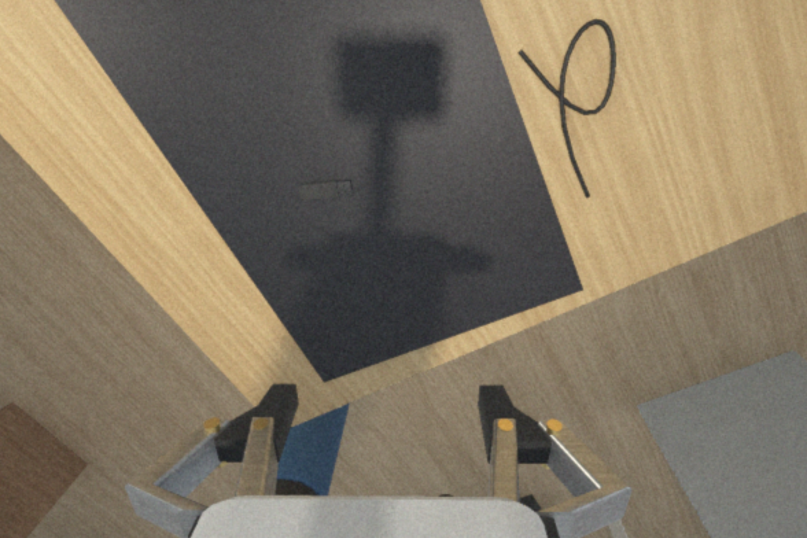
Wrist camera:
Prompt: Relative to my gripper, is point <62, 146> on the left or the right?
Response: left

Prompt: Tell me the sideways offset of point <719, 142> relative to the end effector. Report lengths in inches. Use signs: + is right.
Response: 10.1

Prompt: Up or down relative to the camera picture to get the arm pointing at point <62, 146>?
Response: up

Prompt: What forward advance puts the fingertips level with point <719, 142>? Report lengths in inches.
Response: 9.3

